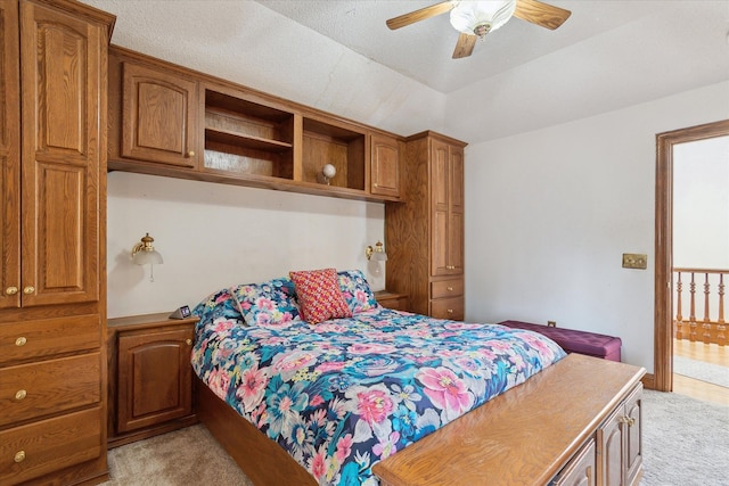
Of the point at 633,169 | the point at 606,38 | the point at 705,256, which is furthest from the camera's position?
the point at 705,256

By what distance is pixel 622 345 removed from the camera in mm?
3137

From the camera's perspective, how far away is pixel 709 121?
2.77 metres

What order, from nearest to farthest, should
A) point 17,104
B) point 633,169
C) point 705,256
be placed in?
point 17,104 < point 633,169 < point 705,256

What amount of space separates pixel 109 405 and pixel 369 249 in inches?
99.5

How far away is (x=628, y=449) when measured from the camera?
166 centimetres

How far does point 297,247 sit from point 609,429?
8.52 ft

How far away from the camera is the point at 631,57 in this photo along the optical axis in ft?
8.89

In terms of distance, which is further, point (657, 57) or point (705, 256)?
point (705, 256)

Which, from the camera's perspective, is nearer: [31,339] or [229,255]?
[31,339]

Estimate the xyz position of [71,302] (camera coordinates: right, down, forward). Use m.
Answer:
(-1.44, 0.29, 1.75)

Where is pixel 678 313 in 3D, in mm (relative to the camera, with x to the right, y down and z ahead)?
(4158, 936, 4719)

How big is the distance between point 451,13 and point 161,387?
9.07 feet

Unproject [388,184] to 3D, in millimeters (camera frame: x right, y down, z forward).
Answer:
(250, -593, 3637)

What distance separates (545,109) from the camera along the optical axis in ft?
11.2

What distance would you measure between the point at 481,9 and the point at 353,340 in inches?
71.4

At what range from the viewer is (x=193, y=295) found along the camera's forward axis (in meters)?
2.77

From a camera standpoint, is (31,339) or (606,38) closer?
(31,339)

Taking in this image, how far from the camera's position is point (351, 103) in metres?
3.32

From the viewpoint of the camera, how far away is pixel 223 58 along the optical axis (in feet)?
8.37

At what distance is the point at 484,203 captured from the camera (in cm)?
409

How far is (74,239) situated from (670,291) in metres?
4.18

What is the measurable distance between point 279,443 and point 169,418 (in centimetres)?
132
